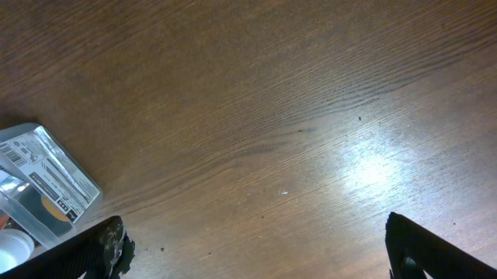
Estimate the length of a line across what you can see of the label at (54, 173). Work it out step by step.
True size ≈ 8.9 cm
Endpoints: (18, 136), (87, 207)
Size in the image = sqrt((87 - 18)^2 + (207 - 136)^2) = 99 px
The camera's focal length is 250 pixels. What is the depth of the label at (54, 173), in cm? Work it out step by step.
Depth = focal length * true size / size in the image = 250 * 8.9 / 99 = 22.5 cm
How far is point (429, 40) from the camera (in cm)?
25.8
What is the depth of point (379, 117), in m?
0.28
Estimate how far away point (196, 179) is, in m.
0.30
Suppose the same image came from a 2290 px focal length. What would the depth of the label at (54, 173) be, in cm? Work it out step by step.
Depth = focal length * true size / size in the image = 2290 * 8.9 / 99 = 205.9 cm
